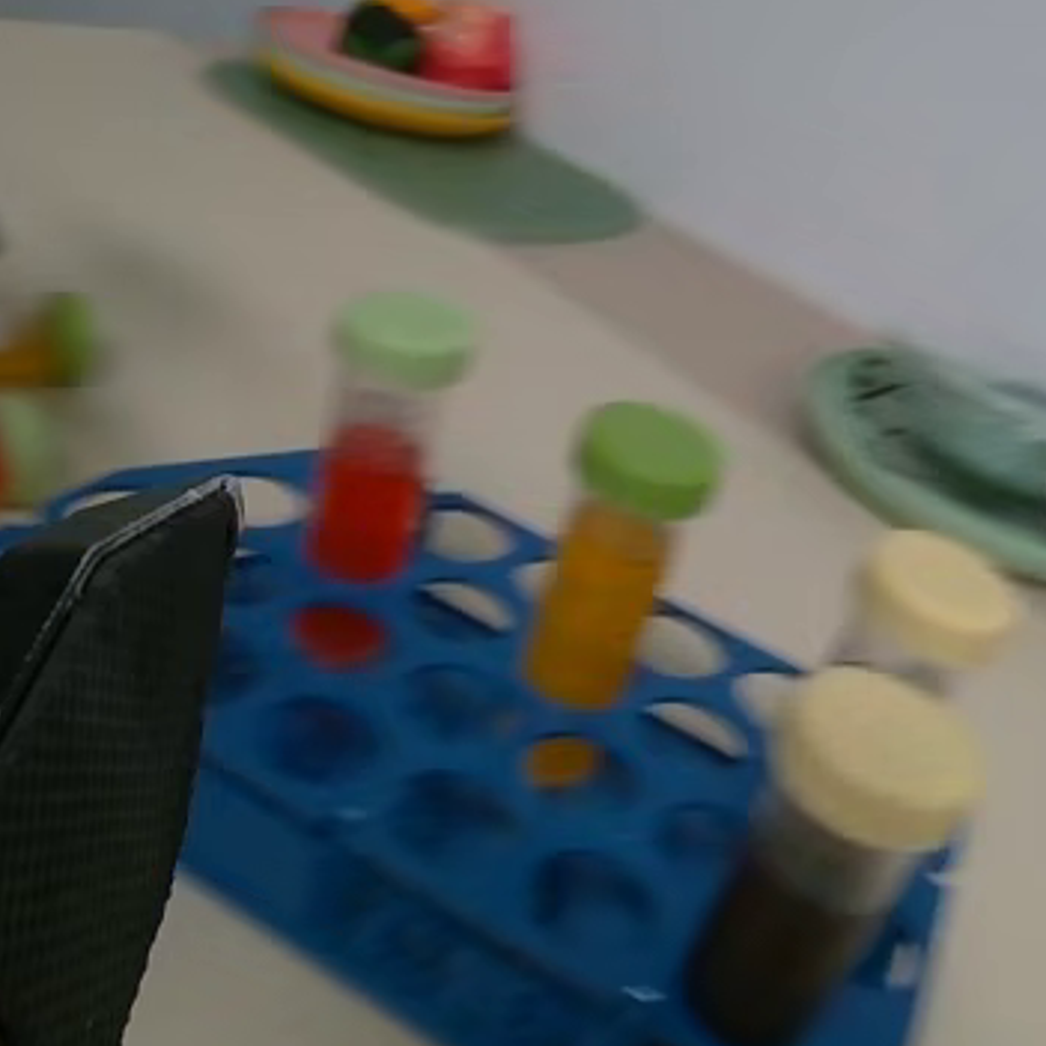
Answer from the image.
> Taking horizontal pixel position as a number rising toward the right, does the green cap near 648,457 score higher than the cream cap near 877,761?
no
> Scanning the photo from top to bottom, which of the green cap near 648,457 or the cream cap near 877,761 would you reach last?
the cream cap
> Which of the cream cap near 877,761 or the green cap near 648,457 leaves more empty space between itself and the top of the image?
the cream cap
